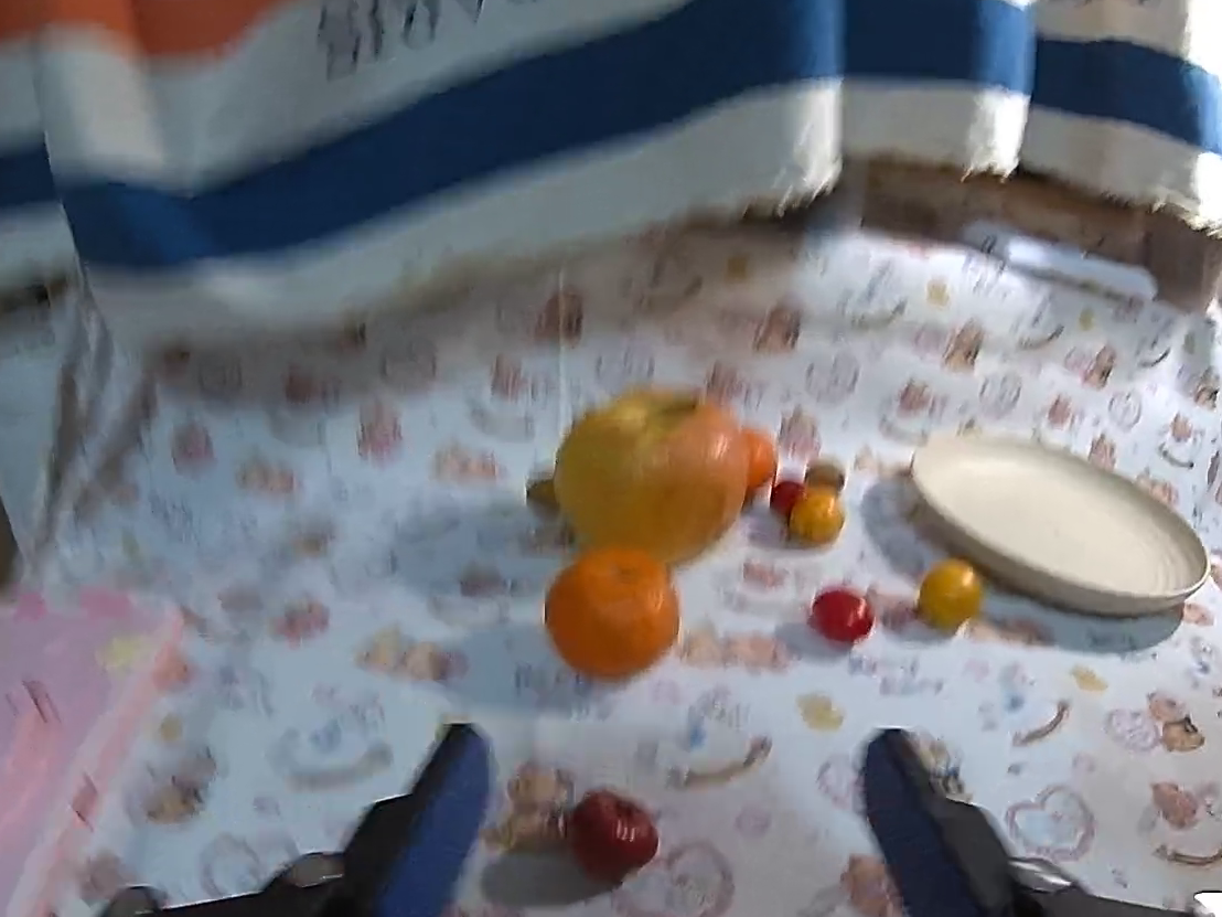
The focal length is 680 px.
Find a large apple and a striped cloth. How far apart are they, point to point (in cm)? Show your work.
Large apple: at (651, 472), depth ≈ 27.1 cm
Striped cloth: at (265, 73), depth ≈ 22.2 cm
Offset across the image ≈ 27.7 cm
Depth offset = 27.1 − 22.2 = 4.9 cm
Total distance = √(offset across the image² + depth offset²) = √(27.7² + 4.9²) = 28.1 cm
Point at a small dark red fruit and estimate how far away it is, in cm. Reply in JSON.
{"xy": [608, 831], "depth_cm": 17.0}
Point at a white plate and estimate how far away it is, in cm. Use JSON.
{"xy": [1056, 526], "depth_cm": 36.1}
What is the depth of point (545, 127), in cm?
27.0
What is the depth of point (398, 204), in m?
0.277
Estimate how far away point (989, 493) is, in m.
0.387
